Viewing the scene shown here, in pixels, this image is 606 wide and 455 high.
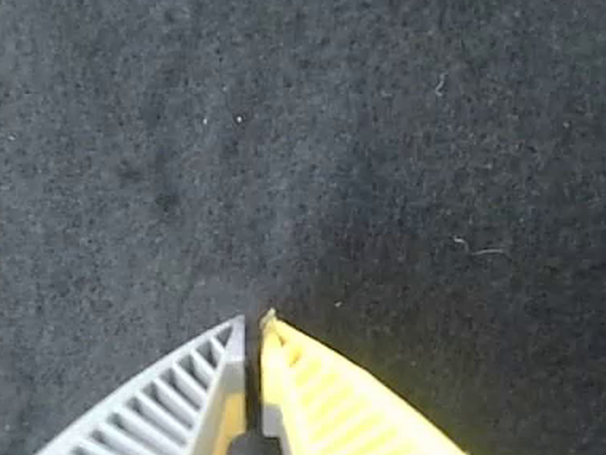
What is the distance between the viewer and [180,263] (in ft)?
0.487

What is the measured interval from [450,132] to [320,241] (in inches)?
1.29

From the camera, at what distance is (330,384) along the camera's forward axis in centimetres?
11.0

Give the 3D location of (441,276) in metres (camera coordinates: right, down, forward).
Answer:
(0.026, 0.009, 0.138)

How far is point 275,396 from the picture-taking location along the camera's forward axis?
0.114 m

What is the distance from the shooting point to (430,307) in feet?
0.451

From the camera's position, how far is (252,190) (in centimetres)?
14.7

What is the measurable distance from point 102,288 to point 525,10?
0.333ft

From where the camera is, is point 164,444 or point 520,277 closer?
point 164,444

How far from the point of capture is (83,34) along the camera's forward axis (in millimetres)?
159

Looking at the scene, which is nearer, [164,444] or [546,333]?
[164,444]

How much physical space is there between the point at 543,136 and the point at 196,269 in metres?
0.073

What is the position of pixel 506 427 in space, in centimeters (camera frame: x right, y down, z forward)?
(3.7, 3.6, 13.3)

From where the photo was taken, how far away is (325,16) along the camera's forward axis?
14.8 centimetres

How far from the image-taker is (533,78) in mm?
138

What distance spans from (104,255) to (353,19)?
2.80 inches

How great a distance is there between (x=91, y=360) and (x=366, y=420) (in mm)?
72

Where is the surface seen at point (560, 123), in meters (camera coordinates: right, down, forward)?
(0.048, -0.020, 0.136)

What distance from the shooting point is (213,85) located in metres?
0.151
